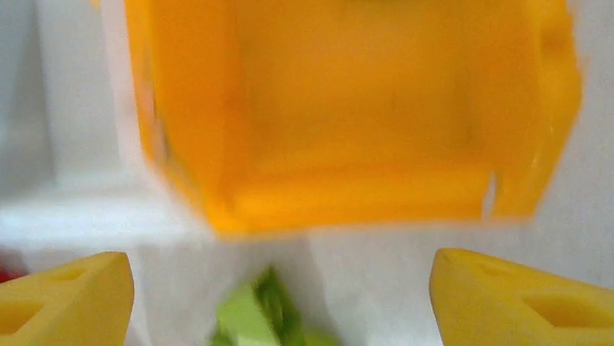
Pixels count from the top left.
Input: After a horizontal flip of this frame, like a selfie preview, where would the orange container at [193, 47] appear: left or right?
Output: right
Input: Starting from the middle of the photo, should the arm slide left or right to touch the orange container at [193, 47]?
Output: left
